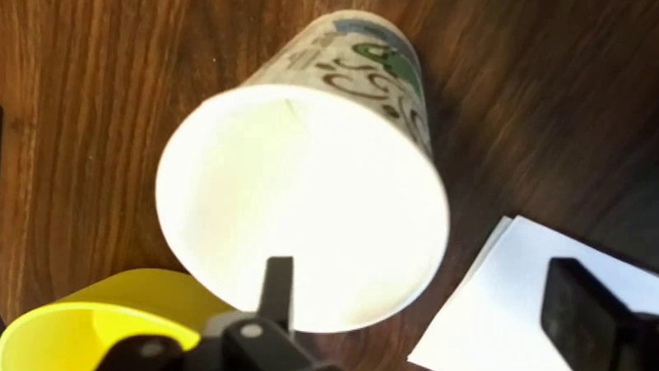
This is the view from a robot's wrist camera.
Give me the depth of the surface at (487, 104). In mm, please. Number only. 269
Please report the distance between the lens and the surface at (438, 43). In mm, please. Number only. 258
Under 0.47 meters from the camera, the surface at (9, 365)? yes
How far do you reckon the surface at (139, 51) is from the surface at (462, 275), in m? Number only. 0.198
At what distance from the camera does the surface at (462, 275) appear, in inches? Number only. 12.7
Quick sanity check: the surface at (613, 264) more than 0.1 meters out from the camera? yes
